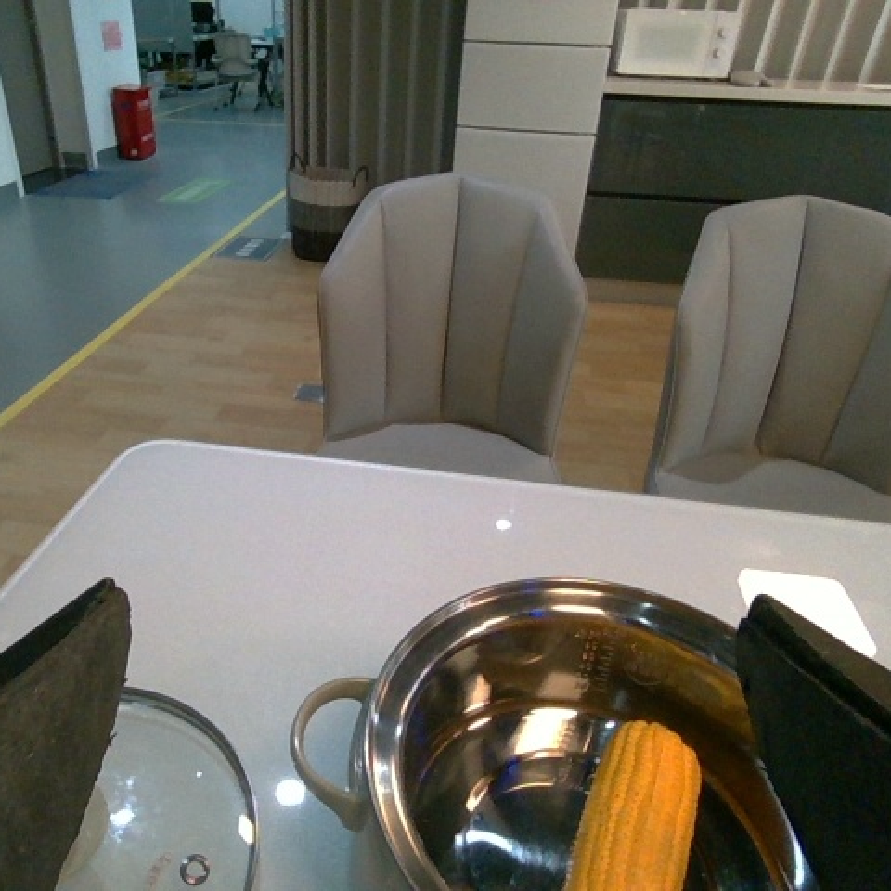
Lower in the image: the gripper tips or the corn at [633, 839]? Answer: The corn at [633, 839] is lower in the image.
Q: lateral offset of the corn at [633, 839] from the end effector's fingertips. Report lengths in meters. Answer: 0.098 m right to line up with the corn at [633, 839].
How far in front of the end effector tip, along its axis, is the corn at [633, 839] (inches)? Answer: 3.9 in.
